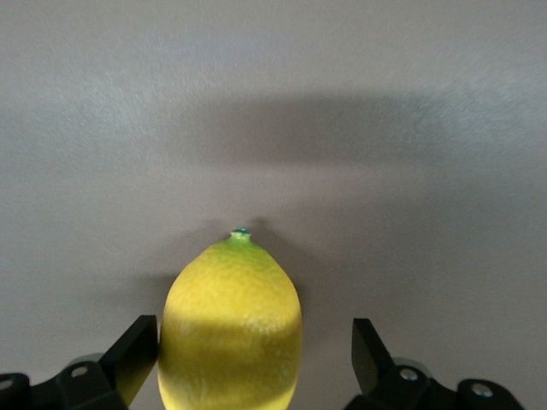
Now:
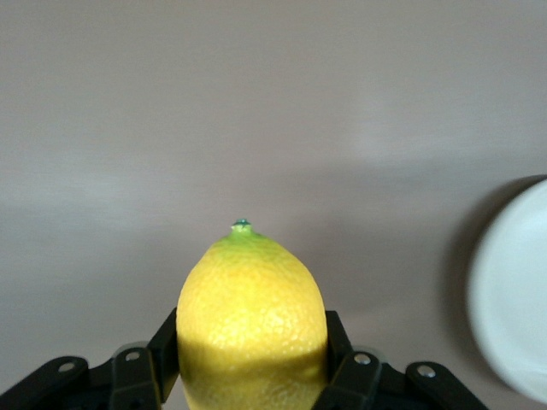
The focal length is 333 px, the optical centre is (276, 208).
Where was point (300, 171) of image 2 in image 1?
out of view
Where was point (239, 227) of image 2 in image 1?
moved
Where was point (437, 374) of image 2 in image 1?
on the gripper
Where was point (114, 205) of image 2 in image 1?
[439, 82]
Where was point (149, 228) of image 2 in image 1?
[483, 128]
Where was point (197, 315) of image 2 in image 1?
moved
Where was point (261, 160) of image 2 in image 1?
out of view
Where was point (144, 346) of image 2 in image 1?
on the gripper
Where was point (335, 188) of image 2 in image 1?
out of view
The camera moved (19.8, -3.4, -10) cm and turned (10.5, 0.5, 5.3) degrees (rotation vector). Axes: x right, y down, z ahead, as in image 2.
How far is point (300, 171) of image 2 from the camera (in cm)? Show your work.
Match in image 1: out of view, so can't triangulate
Depth ~ 27.1 cm
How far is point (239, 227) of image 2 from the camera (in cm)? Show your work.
Match in image 1: it moved, so can't triangulate
Depth ~ 14.1 cm
